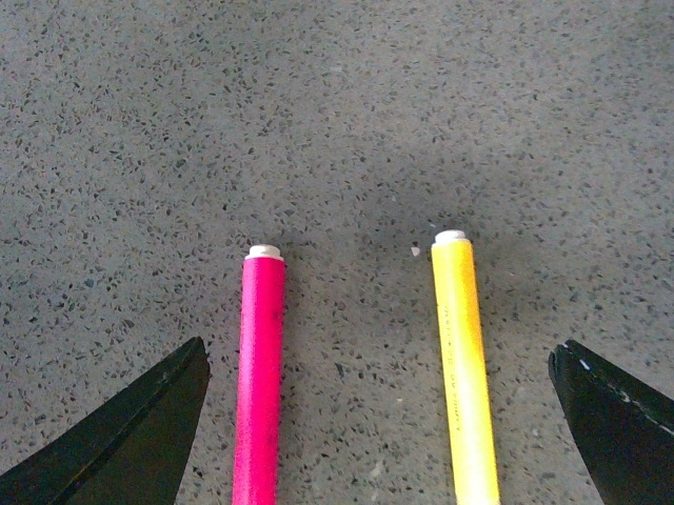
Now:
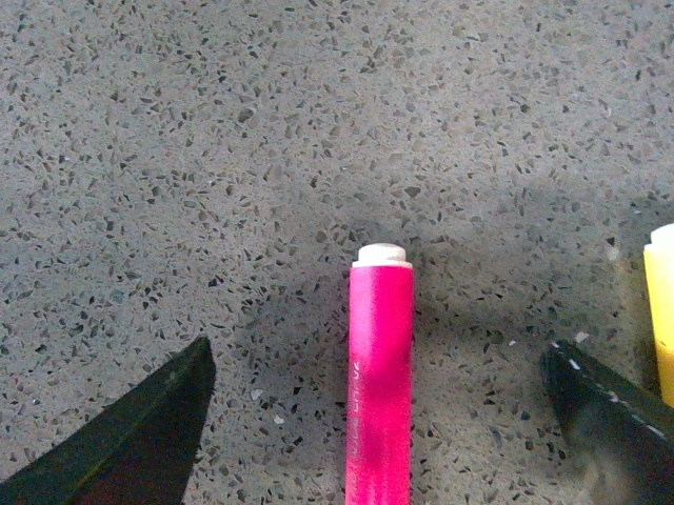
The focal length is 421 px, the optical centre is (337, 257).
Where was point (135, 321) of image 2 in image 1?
[100, 300]
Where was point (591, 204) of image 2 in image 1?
[403, 220]
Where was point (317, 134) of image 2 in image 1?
[229, 174]
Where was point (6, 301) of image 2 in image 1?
[8, 288]
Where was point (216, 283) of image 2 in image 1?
[157, 273]
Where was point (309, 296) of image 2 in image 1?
[219, 281]
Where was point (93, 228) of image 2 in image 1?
[73, 237]
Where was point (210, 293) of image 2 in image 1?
[153, 280]
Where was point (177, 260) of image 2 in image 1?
[131, 258]
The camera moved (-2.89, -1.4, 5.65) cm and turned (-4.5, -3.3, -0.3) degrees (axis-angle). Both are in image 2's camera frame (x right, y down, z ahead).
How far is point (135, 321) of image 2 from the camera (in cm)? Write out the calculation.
Match in image 1: (100, 300)
Lens distortion: small
Corrected for the turn = (100, 300) rotated by (4.5, 3.3, 0.3) degrees = (132, 265)
Disparity in y = 265 - 321 = -56 px
Pixels from centre = 265 - 257 = 8 px
Depth = (focal length · move down - pixels from centre · move ahead) / disparity = (421 · (-1.4) - 8 · 5.65) / (-56) = (-589.4 - 45.2) / (-56) = -634.6 / (-56) = 11.3 cm
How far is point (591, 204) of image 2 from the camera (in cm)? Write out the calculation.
Match in image 1: (403, 220)
Lens distortion: small
Corrected for the turn = (403, 220) rotated by (4.5, 3.3, 0.3) degrees = (429, 186)
Disparity in x = 429 - 591 = -162 px
Pixels from centre = 429 - 337 = 92 px
Depth = (focal length · move right - pixels from centre · move ahead) / disparity = (421 · (-2.89) - 92 · 5.65) / (-162) = (-1216.69 - 519.8) / (-162) = -1736.49 / (-162) = 10.7 cm
